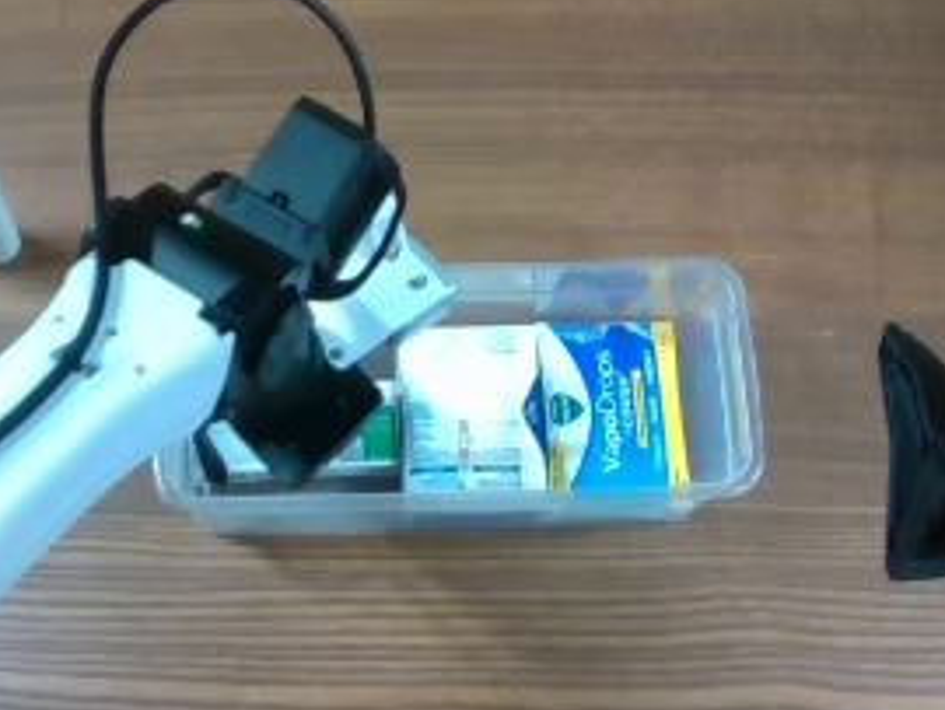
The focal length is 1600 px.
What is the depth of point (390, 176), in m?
0.682
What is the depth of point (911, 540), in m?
0.465
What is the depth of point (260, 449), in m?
0.759
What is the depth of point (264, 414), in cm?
73.1
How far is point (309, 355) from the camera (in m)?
0.714
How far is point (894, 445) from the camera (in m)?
0.502
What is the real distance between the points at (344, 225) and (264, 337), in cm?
9.9
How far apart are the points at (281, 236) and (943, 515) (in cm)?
29.2
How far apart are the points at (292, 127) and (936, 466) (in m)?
0.309
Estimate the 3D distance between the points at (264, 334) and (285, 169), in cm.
9.1
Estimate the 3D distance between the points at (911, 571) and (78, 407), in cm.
26.5
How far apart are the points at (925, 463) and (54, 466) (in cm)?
26.0
